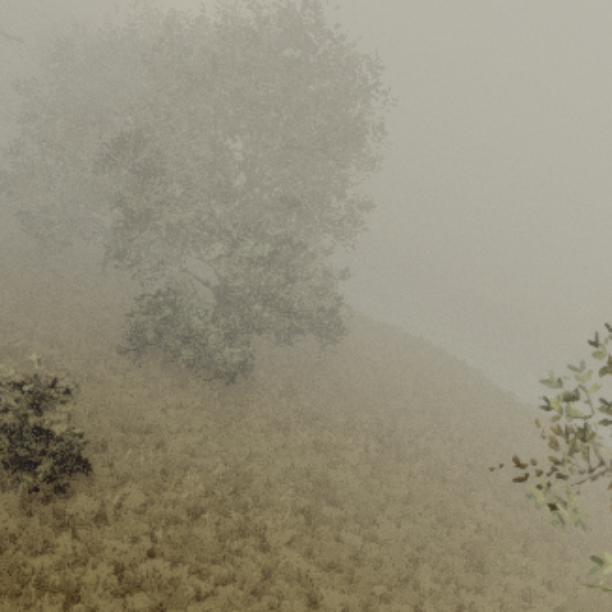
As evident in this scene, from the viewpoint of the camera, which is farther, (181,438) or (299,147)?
(299,147)

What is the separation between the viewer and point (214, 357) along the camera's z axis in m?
22.4

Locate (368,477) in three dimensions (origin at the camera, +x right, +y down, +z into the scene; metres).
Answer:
(2.00, 5.38, 18.71)

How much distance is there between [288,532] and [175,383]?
9.41 m

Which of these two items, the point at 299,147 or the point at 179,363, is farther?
the point at 179,363

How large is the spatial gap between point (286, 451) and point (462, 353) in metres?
29.3

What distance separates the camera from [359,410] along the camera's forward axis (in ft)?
79.3

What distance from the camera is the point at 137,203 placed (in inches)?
891

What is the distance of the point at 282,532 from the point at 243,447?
3.89 meters

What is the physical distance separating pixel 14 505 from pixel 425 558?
982 centimetres

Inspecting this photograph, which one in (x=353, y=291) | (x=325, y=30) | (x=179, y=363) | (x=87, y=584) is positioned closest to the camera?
(x=87, y=584)

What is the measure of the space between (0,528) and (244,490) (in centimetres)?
586

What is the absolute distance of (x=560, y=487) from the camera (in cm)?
2197

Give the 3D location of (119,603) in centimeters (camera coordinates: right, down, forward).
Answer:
(-333, 535, 1093)

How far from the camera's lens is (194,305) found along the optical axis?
73.4 ft

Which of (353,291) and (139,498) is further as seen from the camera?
(353,291)

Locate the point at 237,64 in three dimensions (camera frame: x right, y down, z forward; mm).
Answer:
(-2566, -9190, 23047)

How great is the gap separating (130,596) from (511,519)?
39.7 ft

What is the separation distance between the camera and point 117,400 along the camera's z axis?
773 inches

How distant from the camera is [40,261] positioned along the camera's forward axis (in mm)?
34778

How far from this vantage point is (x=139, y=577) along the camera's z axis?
11939 mm

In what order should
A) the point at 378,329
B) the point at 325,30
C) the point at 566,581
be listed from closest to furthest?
the point at 566,581 < the point at 325,30 < the point at 378,329
